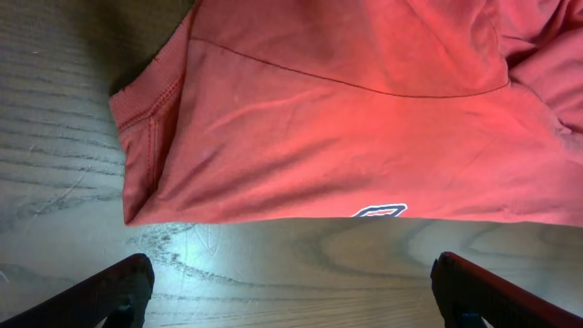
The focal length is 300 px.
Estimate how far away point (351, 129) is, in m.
0.204
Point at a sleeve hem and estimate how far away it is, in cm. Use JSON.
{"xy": [146, 95], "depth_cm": 15.3}
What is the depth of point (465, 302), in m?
0.078
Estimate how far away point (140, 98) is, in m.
0.152
